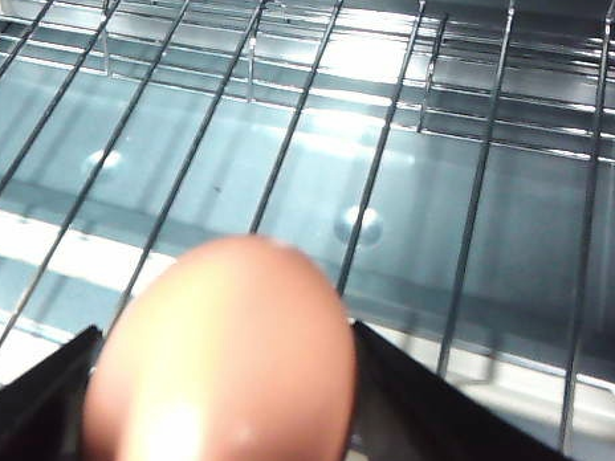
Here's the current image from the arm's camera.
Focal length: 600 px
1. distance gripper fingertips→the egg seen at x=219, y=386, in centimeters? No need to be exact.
about 3 centimeters
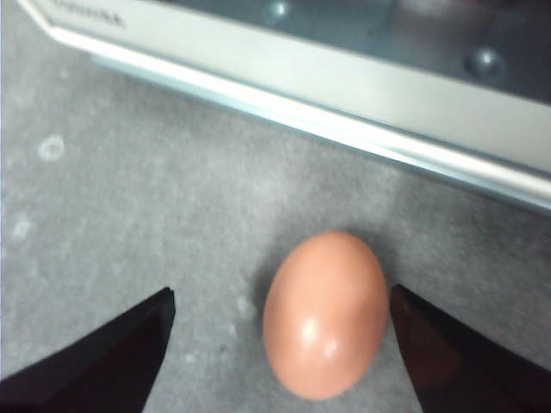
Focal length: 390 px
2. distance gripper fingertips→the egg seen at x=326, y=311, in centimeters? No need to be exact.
about 2 centimeters
